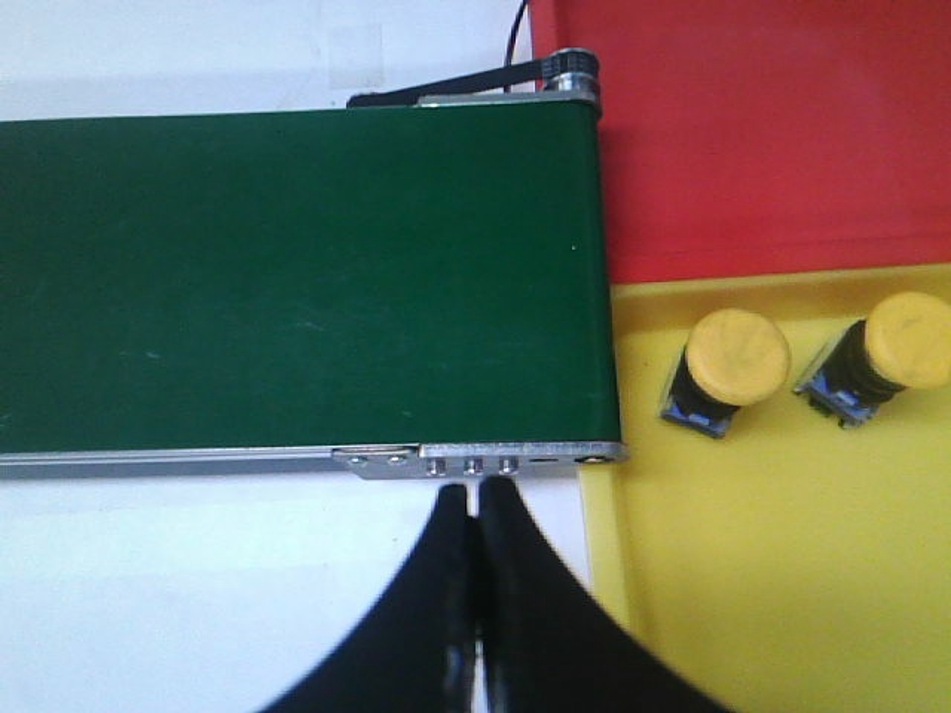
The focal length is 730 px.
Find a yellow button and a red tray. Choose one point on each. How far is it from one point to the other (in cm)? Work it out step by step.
Yellow button: at (737, 352), depth ≈ 27.5 cm
Red tray: at (777, 129), depth ≈ 39.1 cm
Difference in the image plane ≈ 13.2 cm
Depth difference = 39.1 - 27.5 = 11.6 cm
Straight-line distance = sqrt(difference in the image plane^2 + depth difference^2) = sqrt(13.2^2 + 11.6^2) = 17.6 cm
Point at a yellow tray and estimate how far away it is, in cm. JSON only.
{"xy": [774, 556], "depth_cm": 32.5}
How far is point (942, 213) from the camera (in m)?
0.372
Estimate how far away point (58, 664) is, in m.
0.325
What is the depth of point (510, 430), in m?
0.278
